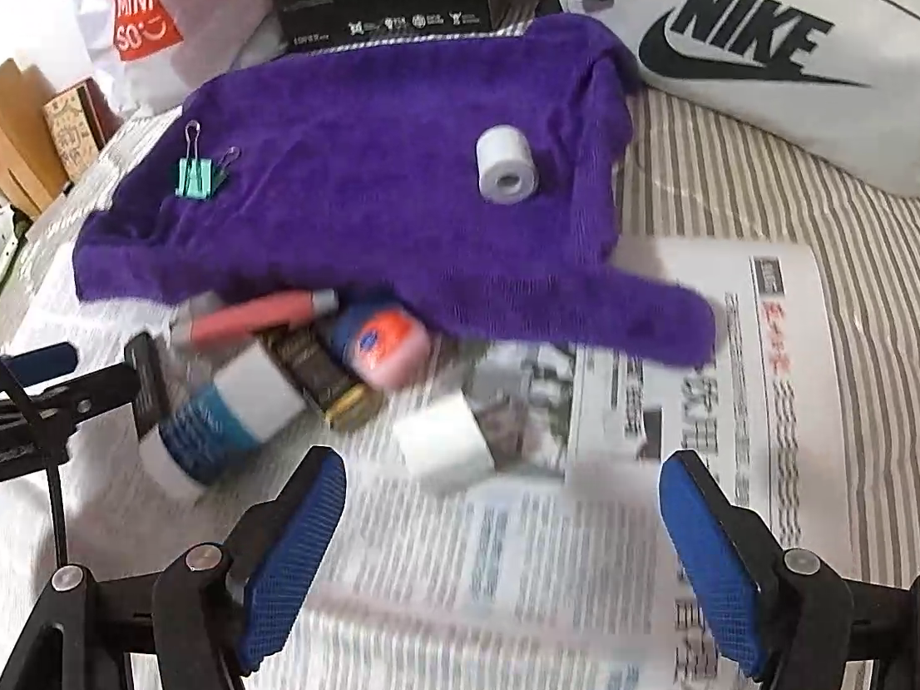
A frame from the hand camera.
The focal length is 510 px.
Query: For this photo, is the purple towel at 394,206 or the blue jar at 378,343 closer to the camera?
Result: the blue jar
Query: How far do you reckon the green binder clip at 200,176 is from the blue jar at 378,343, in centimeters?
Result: about 21.8 cm
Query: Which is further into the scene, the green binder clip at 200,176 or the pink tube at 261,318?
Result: the green binder clip
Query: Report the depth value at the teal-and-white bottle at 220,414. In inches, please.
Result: about 7.1 in
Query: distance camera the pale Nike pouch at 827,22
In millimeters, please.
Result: about 200 mm
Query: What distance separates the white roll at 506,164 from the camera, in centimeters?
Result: about 24.3 cm
